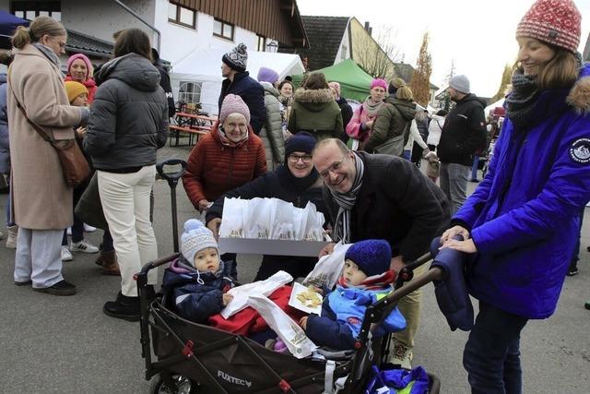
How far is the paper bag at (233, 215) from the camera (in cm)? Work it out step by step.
Edges: (235, 198), (231, 237)
True span ≈ 25.2 cm
Span in pixels = √((235 − 231)² + (237 − 198)²) = 39 px
Focal length ≈ 480 px
Depth = focal length × true span ÷ span in pixels = 480 × 25.2 ÷ 39 = 310.2 cm
